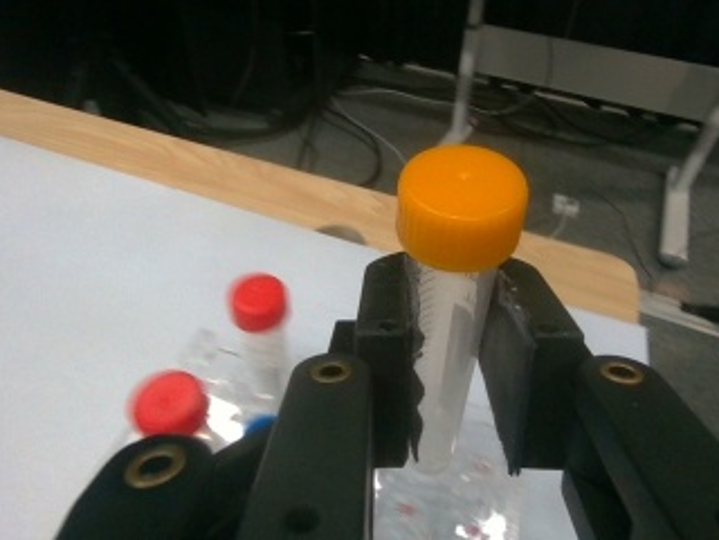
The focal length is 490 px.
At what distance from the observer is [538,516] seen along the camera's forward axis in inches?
9.51

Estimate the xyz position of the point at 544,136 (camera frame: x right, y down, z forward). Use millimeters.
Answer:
(691, -497, 1762)

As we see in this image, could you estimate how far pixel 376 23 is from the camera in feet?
6.767

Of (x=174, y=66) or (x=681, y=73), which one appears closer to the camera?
(x=681, y=73)

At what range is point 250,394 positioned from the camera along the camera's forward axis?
0.217m

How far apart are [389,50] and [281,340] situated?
2.177 meters

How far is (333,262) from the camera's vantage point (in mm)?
377

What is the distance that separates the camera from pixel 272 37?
4.923 ft

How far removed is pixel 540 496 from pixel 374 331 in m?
0.225

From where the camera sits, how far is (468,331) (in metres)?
0.081

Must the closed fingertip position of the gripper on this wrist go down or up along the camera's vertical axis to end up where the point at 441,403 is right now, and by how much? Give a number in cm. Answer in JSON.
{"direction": "down", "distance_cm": 1.9}

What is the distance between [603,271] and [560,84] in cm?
133.1

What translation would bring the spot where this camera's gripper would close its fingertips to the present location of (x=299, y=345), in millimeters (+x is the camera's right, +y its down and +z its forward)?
(-56, 42, 209)

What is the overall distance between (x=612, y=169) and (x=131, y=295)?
1666mm

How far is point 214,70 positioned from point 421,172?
162.9 cm

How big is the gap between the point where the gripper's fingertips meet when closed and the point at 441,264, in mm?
47

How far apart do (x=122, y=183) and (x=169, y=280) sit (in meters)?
0.141

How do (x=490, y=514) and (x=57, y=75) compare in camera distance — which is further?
(x=57, y=75)

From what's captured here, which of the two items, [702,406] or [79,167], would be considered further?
[702,406]

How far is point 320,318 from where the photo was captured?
1.106 ft

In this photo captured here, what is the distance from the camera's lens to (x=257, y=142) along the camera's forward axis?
5.612 feet

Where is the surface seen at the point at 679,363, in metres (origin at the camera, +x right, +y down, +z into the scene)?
(0.743, 0.217, 1.070)

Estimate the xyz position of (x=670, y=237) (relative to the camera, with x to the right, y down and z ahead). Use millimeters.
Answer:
(876, -92, 1301)

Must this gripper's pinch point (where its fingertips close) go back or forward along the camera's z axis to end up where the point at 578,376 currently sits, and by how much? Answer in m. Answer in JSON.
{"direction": "back", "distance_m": 0.044}

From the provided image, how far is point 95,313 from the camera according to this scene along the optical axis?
1.120 feet

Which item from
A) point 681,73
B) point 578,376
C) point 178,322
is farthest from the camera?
point 681,73

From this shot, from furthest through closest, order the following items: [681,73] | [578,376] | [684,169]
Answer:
[684,169]
[681,73]
[578,376]
